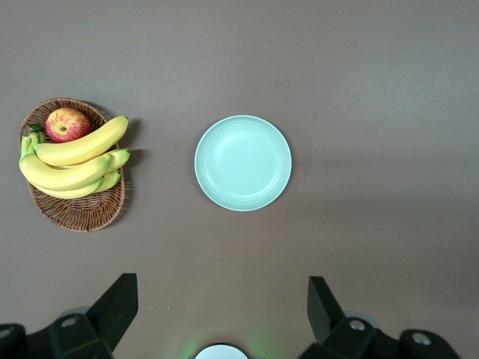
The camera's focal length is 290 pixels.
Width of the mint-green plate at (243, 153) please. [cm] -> Roughly 19.9 cm
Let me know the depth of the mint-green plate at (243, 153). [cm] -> Roughly 61.2 cm
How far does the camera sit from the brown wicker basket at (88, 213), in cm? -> Roughly 63.8 cm
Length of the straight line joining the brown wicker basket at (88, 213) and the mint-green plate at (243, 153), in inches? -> Roughly 14.5 in
